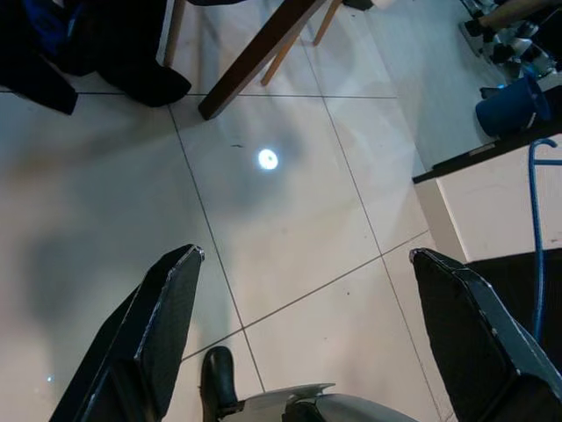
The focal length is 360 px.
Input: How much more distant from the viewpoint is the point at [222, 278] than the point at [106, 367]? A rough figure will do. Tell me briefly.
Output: 0.75 metres behind.
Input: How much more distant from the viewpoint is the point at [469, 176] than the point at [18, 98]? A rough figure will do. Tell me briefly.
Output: 0.63 metres behind.
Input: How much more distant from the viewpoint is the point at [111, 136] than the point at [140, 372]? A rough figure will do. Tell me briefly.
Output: 0.69 metres behind.
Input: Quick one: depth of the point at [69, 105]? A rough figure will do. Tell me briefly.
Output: Estimated at 0.71 metres.
